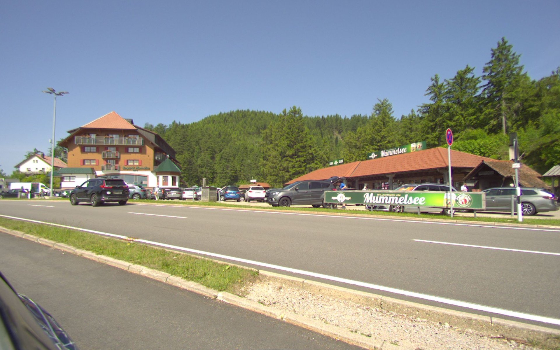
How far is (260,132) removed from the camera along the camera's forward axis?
75682 mm

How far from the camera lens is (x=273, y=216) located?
11.5 metres

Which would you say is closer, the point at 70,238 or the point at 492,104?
the point at 70,238

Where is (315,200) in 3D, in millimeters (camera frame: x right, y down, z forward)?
(2315, 1478, 16792)

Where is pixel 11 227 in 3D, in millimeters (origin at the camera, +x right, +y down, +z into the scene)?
(-7568, 1494, 8340)

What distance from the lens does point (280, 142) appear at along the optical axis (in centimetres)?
6999

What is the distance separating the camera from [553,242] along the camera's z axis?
6074 mm

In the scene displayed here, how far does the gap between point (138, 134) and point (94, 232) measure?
67.4 metres

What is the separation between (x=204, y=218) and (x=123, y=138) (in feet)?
214

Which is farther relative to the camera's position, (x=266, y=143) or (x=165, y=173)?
(x=266, y=143)

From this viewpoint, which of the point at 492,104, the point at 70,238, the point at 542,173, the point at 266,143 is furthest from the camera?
the point at 266,143

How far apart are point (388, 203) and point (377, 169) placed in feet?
86.9

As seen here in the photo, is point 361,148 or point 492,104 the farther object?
point 361,148

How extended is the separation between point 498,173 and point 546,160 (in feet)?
16.9

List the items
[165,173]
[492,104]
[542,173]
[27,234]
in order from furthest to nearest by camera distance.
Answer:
[165,173] > [492,104] > [542,173] > [27,234]

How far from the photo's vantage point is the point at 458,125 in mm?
57108

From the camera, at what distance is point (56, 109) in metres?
29.6

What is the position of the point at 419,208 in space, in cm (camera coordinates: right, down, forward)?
(634, 147, 1280)

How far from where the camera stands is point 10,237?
297 inches

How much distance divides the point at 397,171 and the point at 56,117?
35897 mm

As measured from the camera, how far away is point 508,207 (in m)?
15.0

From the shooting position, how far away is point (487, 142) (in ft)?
119

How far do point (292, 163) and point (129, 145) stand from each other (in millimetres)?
37656
